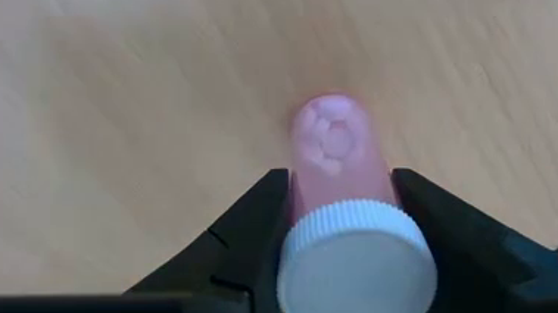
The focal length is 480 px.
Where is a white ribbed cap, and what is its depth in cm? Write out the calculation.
Pixel: (357, 279)
Edges: (280, 273), (435, 273)
Apparent size = 435 - 280 = 155 px
True size ~ 2.3 cm
Depth = focal length * true size / apparent size = 480 * 2.3 / 155 = 7.1 cm
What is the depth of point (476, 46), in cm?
13.7
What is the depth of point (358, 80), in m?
0.14
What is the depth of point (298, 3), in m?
0.13
